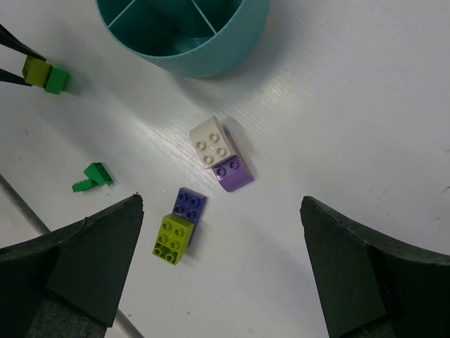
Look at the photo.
Operator: How long does the lime-green brick at column 176, row 230 measure from end to end? Measure in centimeters. Return JSON.
Robot: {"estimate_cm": 5.1}
Operator: the depth at the green brick at column 58, row 77? Measure in centimeters. Return JSON.
Robot: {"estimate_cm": 34.8}
Operator: Looking at the green brick at column 58, row 77, how wide is it? Measure in centimeters. Return JSON.
Robot: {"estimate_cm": 2.3}
Operator: Please check if the lime-green brick at column 176, row 230's width goes beyond 7.3 centimeters. Return JSON.
Robot: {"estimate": false}
Operator: Estimate depth: the purple-and-lime lego at column 190, row 203. Measure in centimeters. Return JSON.
Robot: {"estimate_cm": 31.8}
Operator: What's the 3D distance the green brick at column 58, row 77 to the lime-green brick at column 176, row 230? Measure in centimeters. Return JSON.
Robot: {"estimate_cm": 24.7}
